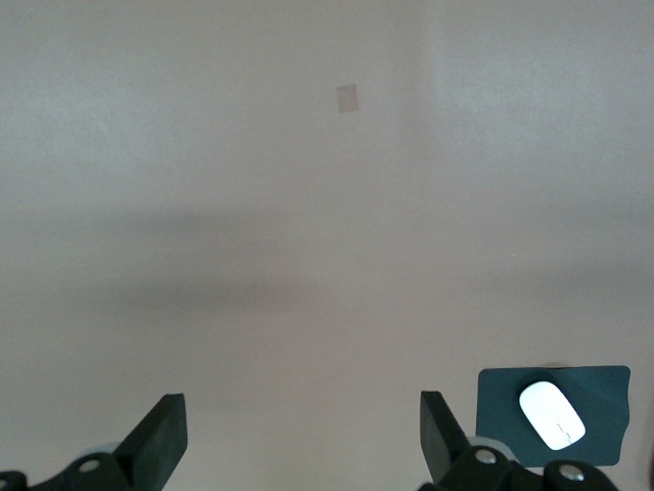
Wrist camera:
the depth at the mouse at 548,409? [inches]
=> Roughly 20.8 in from the viewpoint.
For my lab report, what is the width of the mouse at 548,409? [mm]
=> It measures about 57 mm.
